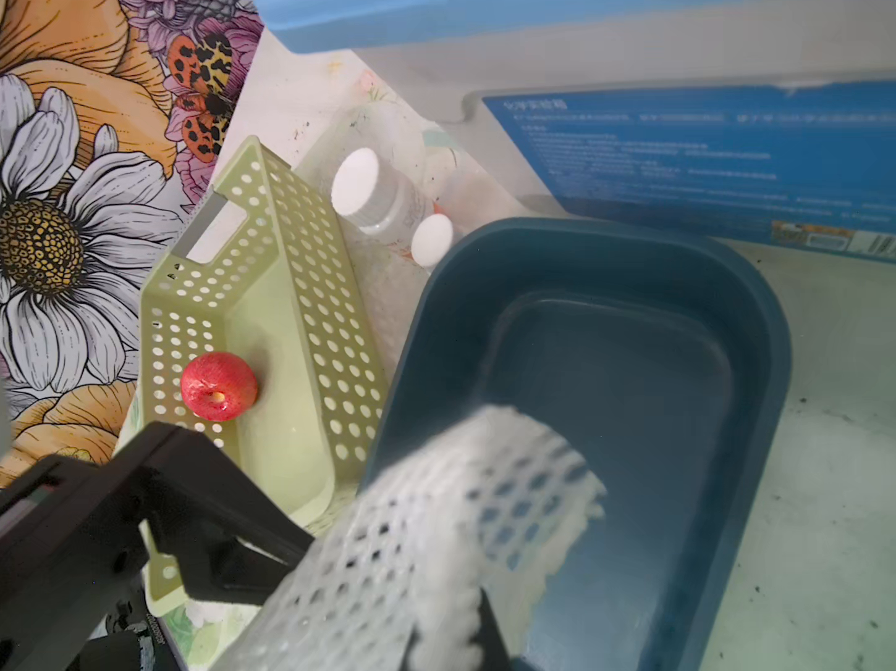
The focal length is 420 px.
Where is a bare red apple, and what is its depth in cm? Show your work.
Pixel: (217, 386)
Edges: (197, 357), (239, 415)
Span in the image = √((239 − 197)² + (415 − 357)²) = 72 px
Real span ≈ 6.1 cm
Distance = focal length × real span / span in the image = 420 × 6.1 / 72 = 35.6 cm
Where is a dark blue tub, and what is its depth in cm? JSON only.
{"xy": [610, 379], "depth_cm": 23.0}
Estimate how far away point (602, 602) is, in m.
0.21
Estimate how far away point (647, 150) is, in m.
0.15
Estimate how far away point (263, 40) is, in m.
0.56
